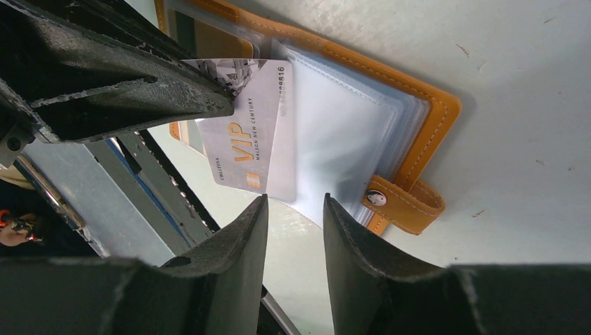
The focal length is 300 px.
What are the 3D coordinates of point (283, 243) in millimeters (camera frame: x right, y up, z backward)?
(-11, -58, -230)

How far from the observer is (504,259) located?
13.5cm

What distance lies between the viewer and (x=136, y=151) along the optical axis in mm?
275

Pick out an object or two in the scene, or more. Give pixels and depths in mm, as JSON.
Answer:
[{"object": "pale credit card", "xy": [244, 136], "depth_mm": 158}]

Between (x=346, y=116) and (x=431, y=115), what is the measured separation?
1.27 inches

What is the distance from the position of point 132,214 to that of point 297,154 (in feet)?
1.03

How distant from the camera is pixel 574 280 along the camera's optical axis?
0.03 metres

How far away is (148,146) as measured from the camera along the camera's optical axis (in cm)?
25.9

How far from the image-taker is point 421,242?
15.6cm

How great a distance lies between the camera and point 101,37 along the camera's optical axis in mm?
111

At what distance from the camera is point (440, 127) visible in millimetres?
114

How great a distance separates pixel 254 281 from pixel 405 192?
76 millimetres

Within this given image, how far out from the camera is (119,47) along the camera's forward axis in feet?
0.37

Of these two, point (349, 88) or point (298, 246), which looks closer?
point (349, 88)

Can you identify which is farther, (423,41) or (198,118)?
(198,118)

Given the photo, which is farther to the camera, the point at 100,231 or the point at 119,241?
the point at 100,231

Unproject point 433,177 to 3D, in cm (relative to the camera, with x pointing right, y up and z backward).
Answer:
(6.0, -0.4, -13.2)

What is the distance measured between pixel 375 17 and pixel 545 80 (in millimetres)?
59
